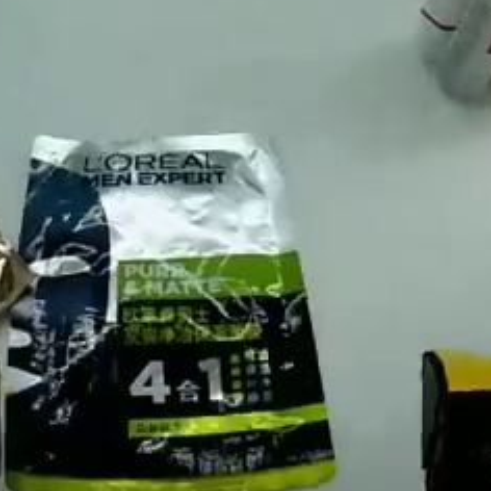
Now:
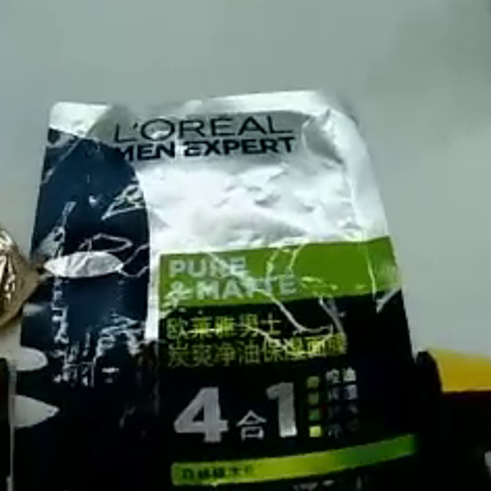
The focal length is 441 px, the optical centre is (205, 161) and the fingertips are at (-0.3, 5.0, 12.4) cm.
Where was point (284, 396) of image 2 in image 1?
[212, 369]
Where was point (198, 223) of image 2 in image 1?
[148, 237]
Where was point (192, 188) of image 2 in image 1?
[144, 209]
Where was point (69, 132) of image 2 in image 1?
[47, 161]
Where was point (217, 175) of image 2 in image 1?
[163, 200]
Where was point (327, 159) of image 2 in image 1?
[251, 189]
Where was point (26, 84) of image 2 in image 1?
[11, 115]
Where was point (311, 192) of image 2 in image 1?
[236, 215]
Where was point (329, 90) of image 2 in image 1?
[260, 131]
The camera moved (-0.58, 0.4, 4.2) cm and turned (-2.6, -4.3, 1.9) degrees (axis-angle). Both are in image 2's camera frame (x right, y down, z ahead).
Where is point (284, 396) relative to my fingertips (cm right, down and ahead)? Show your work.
Match in image 1: (212, 369)
Lens distortion: too large to triangulate
Estimated depth ≈ 10.8 cm
Right of the camera ≈ 2.2 cm
Down from the camera ≈ 6.5 cm
Offset = (right, down, depth) − fingertips = (2.2, 6.5, 10.8) − (-0.3, 5.0, 12.4) = (2.5, 1.5, -1.6) cm
Is that point where the fingertips would close? maybe
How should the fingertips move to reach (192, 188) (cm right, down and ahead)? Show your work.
Match in image 1: (144, 209)
Lens distortion: too large to triangulate
Estimated depth ≈ 14.6 cm
Right of the camera = (x − centre x) × depth / focal length = (192 − 205) × 14.6 / 441 = -0.4 cm
Down from the camera = (y − centre y) × depth / focal length = (188 − 161) × 14.6 / 441 = 0.9 cm
Offset = (right, down, depth) − fingertips = (-0.4, 0.9, 14.6) − (-0.3, 5.0, 12.4) = (-0.1, -4.1, 2.2) cm
Is that point where the fingertips would close? no
